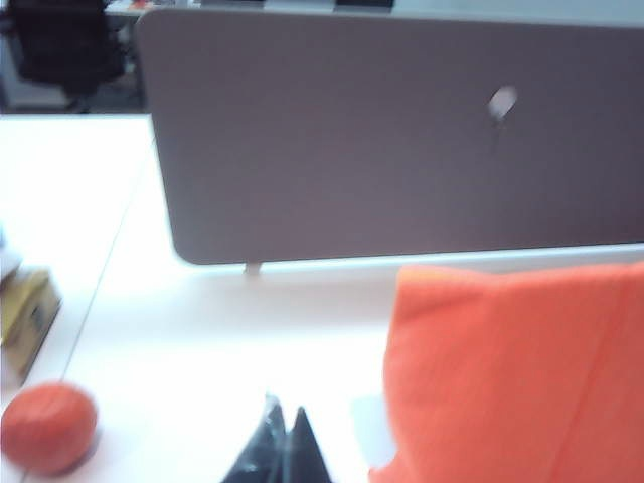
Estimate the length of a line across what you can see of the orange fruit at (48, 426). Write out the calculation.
Real span ~ 7.2 cm
Endpoints: (8, 406), (88, 446)
Apparent span = sqrt((88 - 8)**2 + (446 - 406)**2) = 89 px
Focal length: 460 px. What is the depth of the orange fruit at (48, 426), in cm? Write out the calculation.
Depth = focal length * real span / apparent span = 460 * 7.2 / 89 = 37.2 cm
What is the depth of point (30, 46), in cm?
235.2
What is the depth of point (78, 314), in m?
0.567
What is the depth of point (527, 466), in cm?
31.6
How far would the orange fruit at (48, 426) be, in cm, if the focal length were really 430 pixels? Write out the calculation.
Depth = focal length * real span / apparent span = 430 * 7.2 / 89 = 34.8 cm
